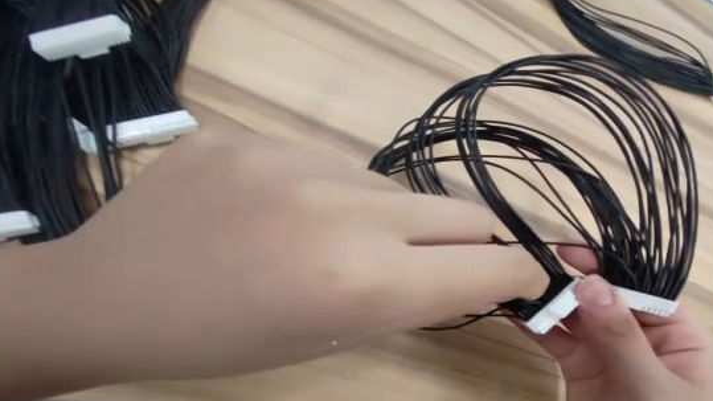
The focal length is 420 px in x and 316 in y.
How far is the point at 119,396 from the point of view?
5.92 inches

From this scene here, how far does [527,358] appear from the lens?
7.27 inches

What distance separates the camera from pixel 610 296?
0.426 ft

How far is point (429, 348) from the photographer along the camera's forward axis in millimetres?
181

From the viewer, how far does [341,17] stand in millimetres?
276

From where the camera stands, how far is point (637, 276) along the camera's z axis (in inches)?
5.22

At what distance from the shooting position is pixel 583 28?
0.323 metres

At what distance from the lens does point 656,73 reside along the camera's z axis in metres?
0.322

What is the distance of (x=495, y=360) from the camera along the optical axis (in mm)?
182

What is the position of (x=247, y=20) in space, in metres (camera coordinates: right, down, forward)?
(-0.047, -0.108, 0.256)
